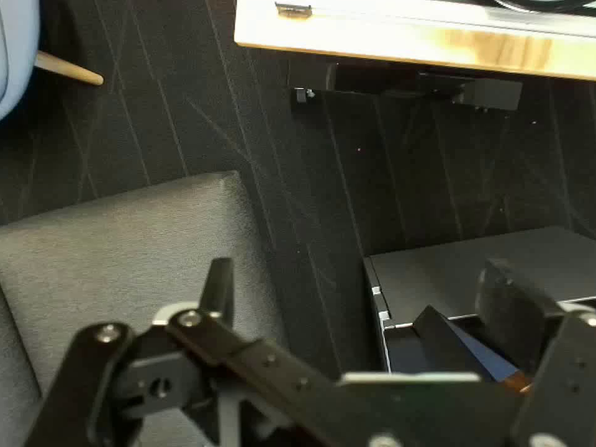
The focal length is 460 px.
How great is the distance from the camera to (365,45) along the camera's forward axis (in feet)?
1.803

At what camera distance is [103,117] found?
1.488 metres

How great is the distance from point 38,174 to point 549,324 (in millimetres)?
1730

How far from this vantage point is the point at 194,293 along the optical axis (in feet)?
3.634

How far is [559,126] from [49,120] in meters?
1.622

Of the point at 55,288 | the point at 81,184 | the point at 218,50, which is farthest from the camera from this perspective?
the point at 81,184

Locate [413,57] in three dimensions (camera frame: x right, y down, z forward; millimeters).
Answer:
(136, -198, 554)

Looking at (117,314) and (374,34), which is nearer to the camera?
(374,34)

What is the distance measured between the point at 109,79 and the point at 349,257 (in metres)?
0.983

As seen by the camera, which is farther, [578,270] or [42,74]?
[42,74]

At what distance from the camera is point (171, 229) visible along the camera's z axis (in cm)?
109.7

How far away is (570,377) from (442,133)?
1.421 meters

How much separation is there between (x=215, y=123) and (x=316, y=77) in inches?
14.16

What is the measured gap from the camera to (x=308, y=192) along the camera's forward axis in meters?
1.487

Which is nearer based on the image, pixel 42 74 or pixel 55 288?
pixel 55 288

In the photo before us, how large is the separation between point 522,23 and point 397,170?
92.2cm

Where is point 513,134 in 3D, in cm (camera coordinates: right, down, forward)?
(64.4, -26.7, 141.1)

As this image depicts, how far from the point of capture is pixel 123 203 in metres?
1.136

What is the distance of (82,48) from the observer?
4.751ft

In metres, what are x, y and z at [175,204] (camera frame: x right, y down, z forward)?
(-0.303, -0.047, 1.107)

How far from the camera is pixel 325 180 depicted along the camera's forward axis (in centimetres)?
147.6

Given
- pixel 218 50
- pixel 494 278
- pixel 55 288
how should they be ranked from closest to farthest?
pixel 494 278, pixel 55 288, pixel 218 50

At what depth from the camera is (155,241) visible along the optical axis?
3.624 ft
